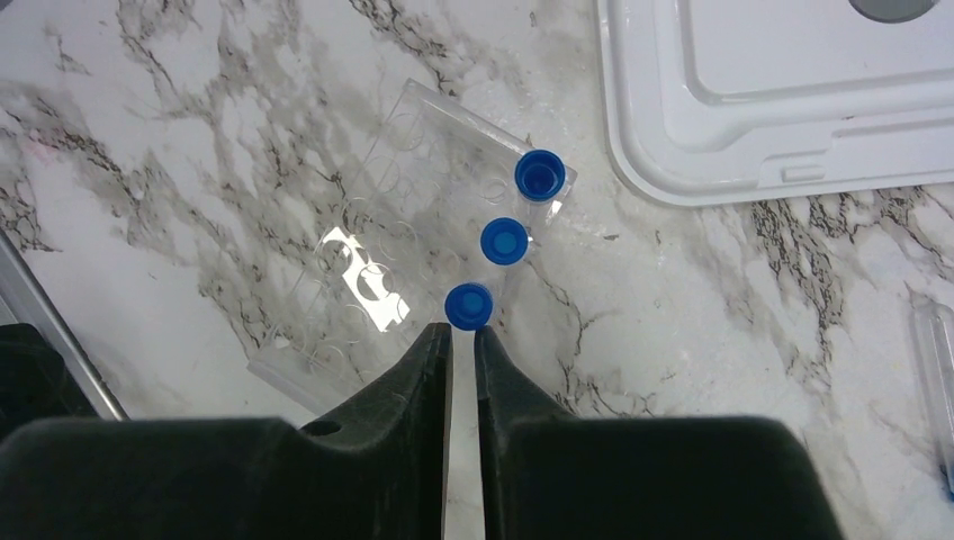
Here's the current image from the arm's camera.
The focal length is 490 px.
Where along the depth axis is the small blue cap at (468, 304), counting from the camera? Tell me briefly.
=> About 13.1 cm.
What gripper opening do I need for the small blue cap at (468, 304)? Tell me briefly.
=> roughly 1.3 cm
What's the z-distance of the white lid at (780, 98) from the camera? Tell me briefly.
=> I'd say 19.1 cm.
